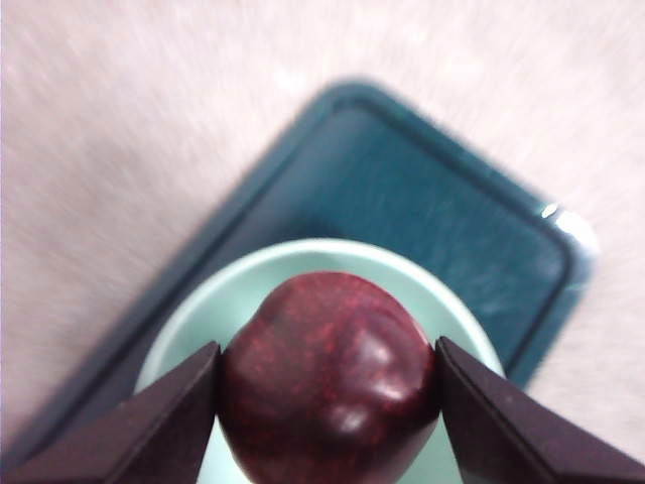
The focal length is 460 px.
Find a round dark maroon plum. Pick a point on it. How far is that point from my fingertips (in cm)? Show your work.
Where the fingertips would meet: pixel (333, 352), depth ≈ 12.3 cm
Round dark maroon plum: pixel (330, 398), depth ≈ 10.3 cm
Ahead = object depth - fingertip depth = 10.3 - 12.3 = -2.0 cm
Right of the fingertips ≈ -0.1 cm
Down from the fingertips ≈ 0.5 cm
Distance = sqrt(ahead^2 + right^2 + down^2) = sqrt((-2.0)^2 + (-0.1)^2 + 0.5^2) = 2.1 cm
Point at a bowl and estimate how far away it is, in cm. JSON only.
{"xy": [225, 301], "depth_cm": 16.6}
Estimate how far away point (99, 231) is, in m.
0.219
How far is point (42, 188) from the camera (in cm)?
22.3
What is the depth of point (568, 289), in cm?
22.2
